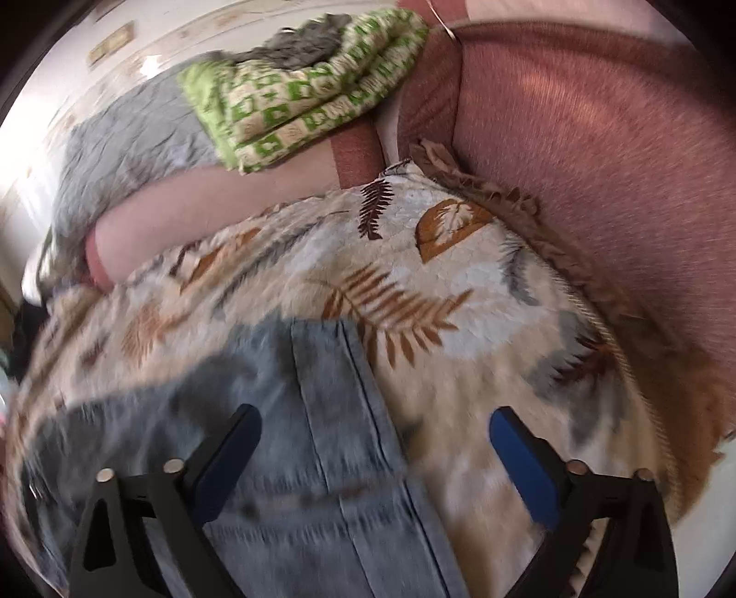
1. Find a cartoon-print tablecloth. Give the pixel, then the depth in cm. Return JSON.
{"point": null, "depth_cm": null}
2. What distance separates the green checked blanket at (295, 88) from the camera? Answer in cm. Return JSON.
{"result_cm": 31.7}
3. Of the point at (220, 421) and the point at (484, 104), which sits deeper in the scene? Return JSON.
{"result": "point at (484, 104)"}
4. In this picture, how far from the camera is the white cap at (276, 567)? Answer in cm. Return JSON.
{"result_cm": null}
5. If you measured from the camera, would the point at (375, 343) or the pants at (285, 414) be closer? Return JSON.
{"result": "pants at (285, 414)"}
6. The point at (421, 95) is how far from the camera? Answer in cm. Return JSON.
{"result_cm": 42.5}
